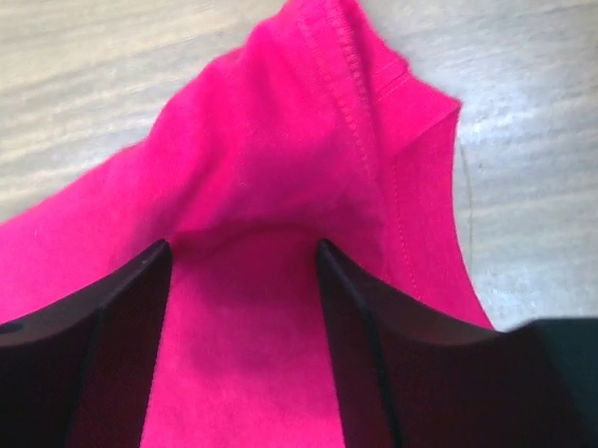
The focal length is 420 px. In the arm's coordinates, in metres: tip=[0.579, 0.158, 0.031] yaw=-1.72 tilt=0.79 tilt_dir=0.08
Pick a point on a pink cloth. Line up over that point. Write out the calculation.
Pink cloth: at (306, 137)
Going straight down, the gripper lands at: (241, 248)
Error right in the picture ≈ 0.023 m
Error up in the picture ≈ 0.039 m
Picture right, in the arm's axes = (cos(yaw), sin(yaw)) = (cos(-1.72), sin(-1.72)) = (-0.149, -0.989)
Picture up, in the arm's axes = (-sin(yaw), cos(yaw)) = (0.989, -0.149)
Move = error right × picture right + error up × picture up = 0.023 × (-0.149, -0.989) + 0.039 × (0.989, -0.149) = (0.035, -0.029) m
New position = tip + move = (0.579, 0.158) + (0.035, -0.029) = (0.614, 0.129) m
Distance to move = √(0.035² + (-0.029)²) = 0.045 m
Already lined up (within 0.02 m)? 0.045 ≥ 0.02, so no
